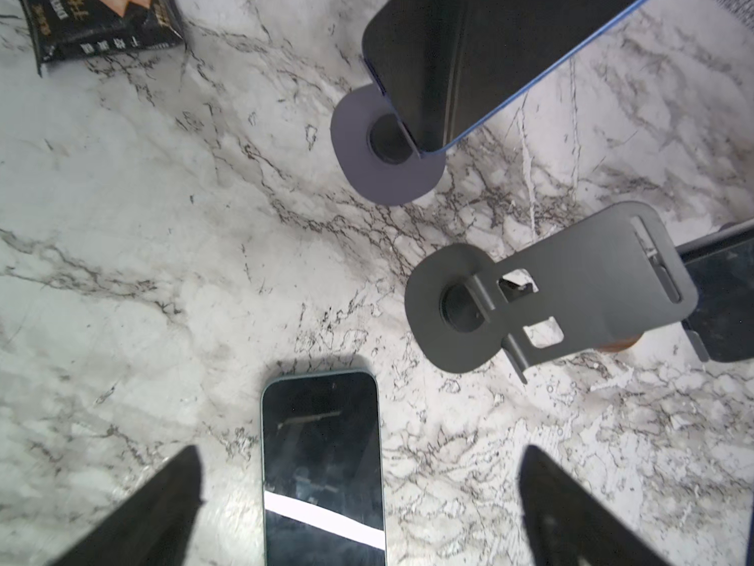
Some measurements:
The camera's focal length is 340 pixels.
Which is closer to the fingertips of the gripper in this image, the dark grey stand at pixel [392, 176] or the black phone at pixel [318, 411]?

the black phone

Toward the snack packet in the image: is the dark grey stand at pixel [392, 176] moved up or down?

up

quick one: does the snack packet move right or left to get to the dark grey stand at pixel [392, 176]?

right

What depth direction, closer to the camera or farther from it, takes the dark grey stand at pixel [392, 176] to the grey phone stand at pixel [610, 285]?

closer

